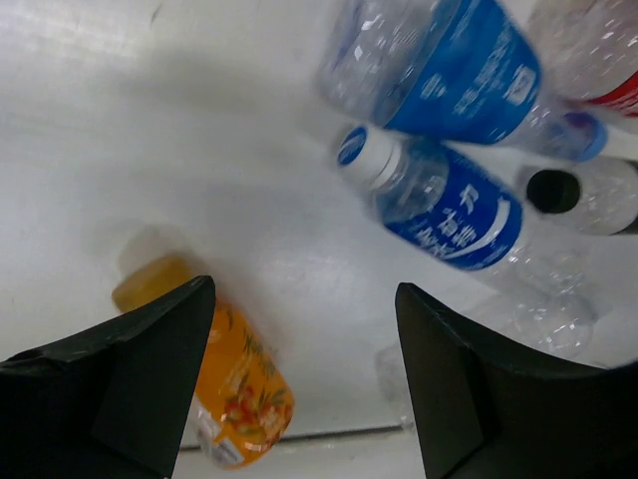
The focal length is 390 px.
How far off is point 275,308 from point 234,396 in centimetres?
7.3

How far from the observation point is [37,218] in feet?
0.647

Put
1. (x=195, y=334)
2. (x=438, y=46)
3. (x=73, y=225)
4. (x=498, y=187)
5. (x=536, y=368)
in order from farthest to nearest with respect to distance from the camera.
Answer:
(x=498, y=187), (x=73, y=225), (x=438, y=46), (x=195, y=334), (x=536, y=368)

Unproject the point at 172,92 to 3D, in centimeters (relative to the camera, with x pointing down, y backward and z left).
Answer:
(-7.7, -19.9, 7.5)

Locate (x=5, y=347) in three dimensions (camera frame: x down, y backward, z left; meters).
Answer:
(0.058, -0.214, 0.173)

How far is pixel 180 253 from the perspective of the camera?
9.05 inches

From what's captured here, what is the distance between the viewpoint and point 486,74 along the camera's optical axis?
7.54 inches

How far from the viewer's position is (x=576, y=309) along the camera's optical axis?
0.394 m

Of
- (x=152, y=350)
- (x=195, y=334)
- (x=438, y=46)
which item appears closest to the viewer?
(x=152, y=350)

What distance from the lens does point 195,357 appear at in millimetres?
128

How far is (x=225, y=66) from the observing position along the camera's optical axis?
0.667 feet

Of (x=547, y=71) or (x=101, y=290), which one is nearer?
(x=101, y=290)

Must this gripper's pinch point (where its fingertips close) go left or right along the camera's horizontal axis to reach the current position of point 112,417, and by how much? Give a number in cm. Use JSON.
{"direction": "left", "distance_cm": 3.5}

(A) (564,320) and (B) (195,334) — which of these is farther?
(A) (564,320)

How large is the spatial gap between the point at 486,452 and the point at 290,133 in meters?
0.194

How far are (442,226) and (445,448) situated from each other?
143 millimetres

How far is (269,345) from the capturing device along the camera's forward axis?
276mm

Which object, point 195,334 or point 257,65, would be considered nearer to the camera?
point 195,334

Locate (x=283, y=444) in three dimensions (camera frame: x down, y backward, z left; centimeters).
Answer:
(16.3, -31.5, 2.9)

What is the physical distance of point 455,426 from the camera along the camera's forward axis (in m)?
0.083

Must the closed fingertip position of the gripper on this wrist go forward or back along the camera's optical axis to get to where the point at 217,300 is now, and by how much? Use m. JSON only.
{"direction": "forward", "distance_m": 0.070}

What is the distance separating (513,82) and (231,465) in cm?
24.9

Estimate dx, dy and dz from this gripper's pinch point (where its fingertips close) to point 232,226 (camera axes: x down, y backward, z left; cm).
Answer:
(-2.7, -8.6, 4.6)

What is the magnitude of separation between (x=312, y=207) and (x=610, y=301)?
0.362 meters

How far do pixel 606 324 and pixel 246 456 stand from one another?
1.356 ft

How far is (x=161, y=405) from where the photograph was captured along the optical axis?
10.1 cm

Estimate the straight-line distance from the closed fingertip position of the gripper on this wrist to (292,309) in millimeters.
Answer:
126
